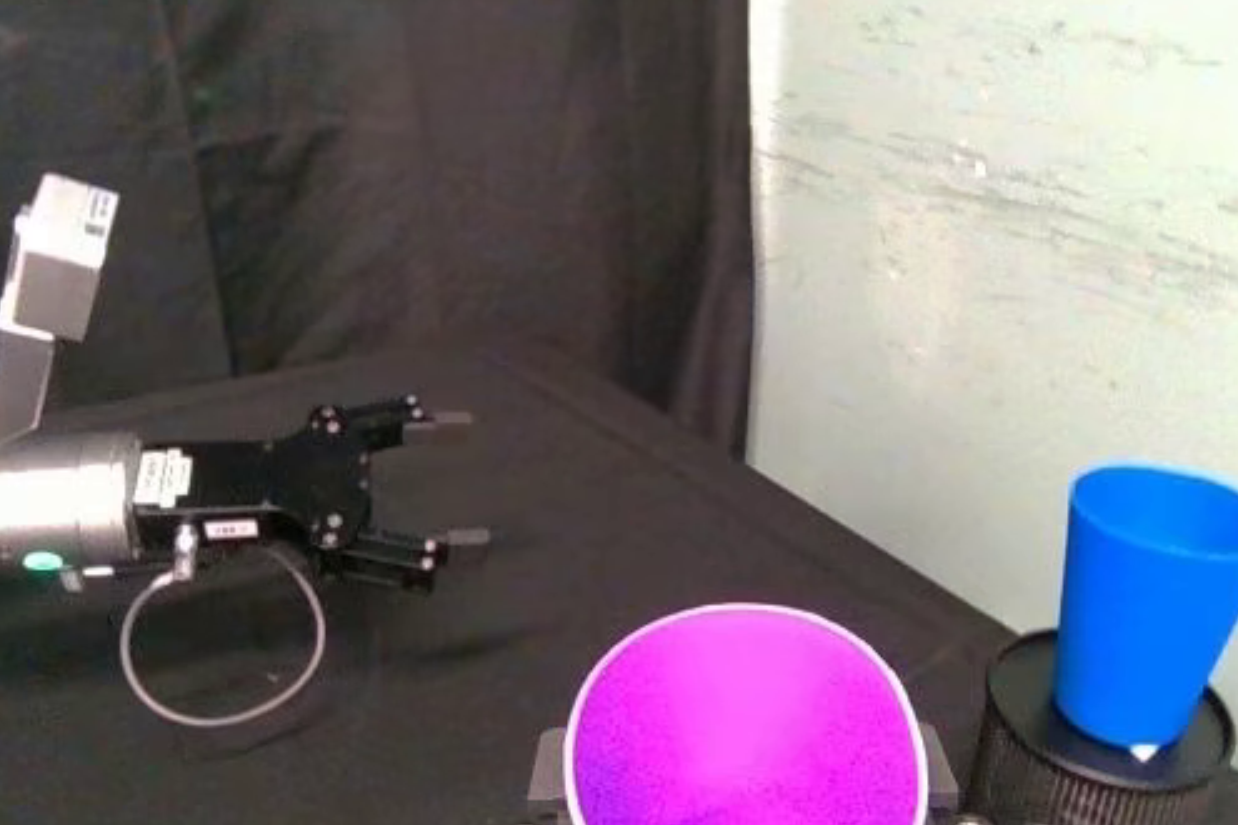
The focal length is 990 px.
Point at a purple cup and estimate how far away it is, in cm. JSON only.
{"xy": [744, 751], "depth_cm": 17.0}
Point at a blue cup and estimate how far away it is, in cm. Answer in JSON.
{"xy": [1171, 551], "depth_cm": 28.9}
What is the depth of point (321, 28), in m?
0.773
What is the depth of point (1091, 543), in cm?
30.8
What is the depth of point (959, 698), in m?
0.492
